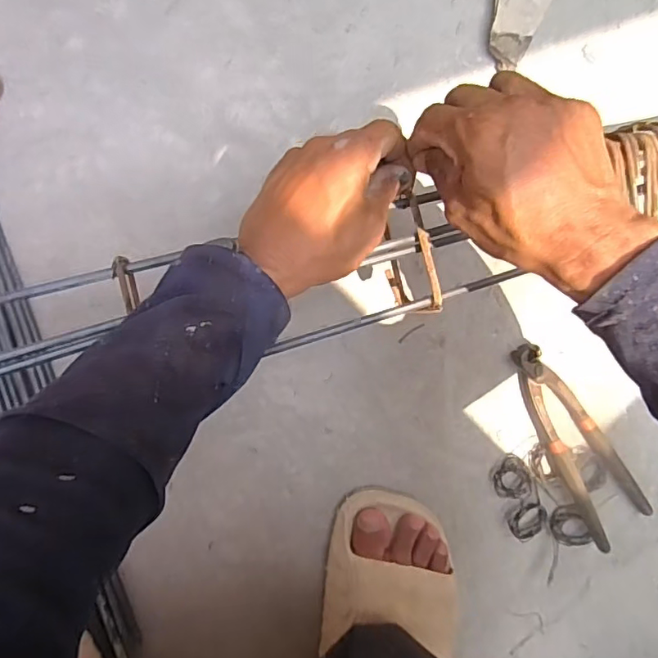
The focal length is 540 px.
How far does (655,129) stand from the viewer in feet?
1.438

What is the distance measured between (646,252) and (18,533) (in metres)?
0.303

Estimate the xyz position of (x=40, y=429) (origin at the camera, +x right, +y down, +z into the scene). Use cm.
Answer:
(-12.4, 4.2, 23.8)

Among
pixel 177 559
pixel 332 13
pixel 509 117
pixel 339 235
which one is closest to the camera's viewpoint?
pixel 509 117

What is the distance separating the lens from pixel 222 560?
55.5 cm

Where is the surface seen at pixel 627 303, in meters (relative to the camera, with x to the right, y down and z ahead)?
(0.144, -0.013, 0.256)

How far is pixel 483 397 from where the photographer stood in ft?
1.825

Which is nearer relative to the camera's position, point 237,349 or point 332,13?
point 237,349

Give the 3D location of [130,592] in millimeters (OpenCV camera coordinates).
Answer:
(-191, 251, 541)

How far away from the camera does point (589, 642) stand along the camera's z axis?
59.4 centimetres

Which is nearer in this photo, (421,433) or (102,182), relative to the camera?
(102,182)

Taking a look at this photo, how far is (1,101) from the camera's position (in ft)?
1.614

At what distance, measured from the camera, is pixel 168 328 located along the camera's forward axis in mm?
273

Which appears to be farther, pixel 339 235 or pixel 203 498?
pixel 203 498

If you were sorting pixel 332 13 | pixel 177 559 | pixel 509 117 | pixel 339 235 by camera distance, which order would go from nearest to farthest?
pixel 509 117 → pixel 339 235 → pixel 332 13 → pixel 177 559

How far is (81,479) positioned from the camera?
0.771 feet

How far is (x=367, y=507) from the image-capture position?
534 millimetres

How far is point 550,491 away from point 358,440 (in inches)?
8.27

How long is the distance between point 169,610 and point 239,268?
417mm

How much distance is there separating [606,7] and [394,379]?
1.419 feet

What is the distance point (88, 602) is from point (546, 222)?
279 mm

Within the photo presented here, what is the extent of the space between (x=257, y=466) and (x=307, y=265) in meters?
0.291

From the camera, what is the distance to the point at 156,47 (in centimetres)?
49.2
